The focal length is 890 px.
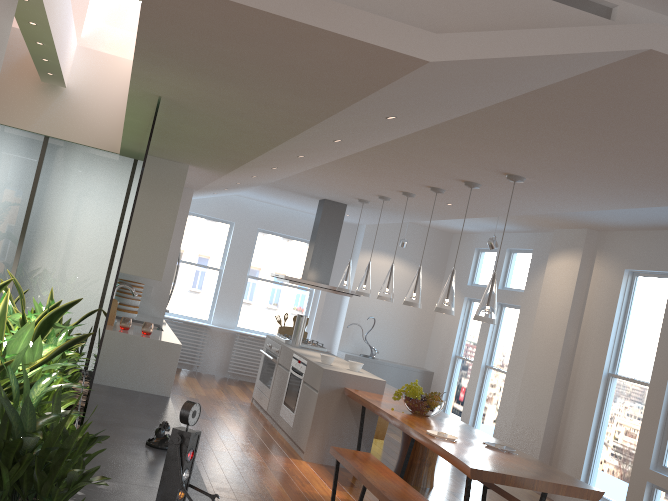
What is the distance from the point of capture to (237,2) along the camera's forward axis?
2573 mm

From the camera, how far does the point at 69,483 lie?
356 cm

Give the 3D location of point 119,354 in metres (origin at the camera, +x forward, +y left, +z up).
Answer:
(7.21, 1.74, -0.84)

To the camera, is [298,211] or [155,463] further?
[298,211]

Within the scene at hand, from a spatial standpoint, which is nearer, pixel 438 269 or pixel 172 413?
pixel 172 413

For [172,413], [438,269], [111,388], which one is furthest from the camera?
[438,269]

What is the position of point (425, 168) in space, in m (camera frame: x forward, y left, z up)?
(6.38, -0.66, 0.59)

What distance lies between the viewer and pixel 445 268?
12.7 m

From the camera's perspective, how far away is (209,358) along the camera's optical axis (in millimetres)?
12476

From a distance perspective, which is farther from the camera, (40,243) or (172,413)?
(40,243)

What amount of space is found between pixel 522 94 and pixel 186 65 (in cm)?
143

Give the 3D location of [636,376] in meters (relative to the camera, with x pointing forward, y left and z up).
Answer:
(8.01, -2.75, -1.14)

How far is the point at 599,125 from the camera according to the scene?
159 inches

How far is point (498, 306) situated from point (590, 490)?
18.9 feet

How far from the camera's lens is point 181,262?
1244cm

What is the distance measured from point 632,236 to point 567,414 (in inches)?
73.7

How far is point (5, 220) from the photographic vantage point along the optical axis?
25.0ft

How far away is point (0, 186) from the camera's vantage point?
7.59 metres

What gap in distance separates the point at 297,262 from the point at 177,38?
9795 mm

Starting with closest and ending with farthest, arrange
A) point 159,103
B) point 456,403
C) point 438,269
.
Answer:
1. point 159,103
2. point 456,403
3. point 438,269

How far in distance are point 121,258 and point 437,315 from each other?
8712 mm

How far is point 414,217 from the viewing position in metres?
9.94

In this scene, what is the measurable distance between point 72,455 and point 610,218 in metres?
5.54
